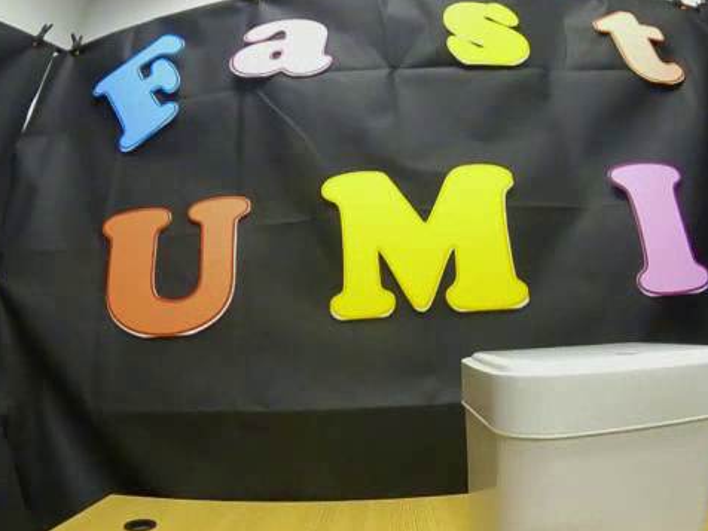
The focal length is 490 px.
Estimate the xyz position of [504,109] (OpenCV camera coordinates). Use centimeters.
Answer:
(29.5, -36.7, 87.4)

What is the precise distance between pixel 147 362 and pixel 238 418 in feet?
0.649

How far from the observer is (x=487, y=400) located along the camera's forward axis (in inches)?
11.55

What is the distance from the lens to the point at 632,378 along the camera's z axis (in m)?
0.238

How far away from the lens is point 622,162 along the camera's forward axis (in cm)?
80.0

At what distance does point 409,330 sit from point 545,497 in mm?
511

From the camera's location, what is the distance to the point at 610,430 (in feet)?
0.773

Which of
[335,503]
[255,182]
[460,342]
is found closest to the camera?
[335,503]

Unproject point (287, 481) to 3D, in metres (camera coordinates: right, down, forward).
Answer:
(-0.108, 0.392, 0.687)

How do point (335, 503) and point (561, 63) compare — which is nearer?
point (335, 503)

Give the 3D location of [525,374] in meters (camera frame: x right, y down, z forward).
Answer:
(0.102, 0.068, 0.259)

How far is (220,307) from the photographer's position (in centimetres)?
77.8

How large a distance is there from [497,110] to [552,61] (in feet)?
0.756

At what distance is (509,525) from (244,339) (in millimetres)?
586

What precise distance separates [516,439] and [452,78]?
0.861 metres

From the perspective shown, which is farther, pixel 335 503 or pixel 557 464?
pixel 335 503

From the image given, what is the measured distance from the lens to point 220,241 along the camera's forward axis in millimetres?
812

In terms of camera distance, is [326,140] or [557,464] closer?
[557,464]

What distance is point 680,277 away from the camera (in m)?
0.720

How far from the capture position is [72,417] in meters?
0.723

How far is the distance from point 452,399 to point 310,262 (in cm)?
34.6

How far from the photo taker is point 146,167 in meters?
0.854

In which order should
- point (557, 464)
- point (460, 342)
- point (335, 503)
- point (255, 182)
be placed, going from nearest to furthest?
point (557, 464) → point (335, 503) → point (460, 342) → point (255, 182)
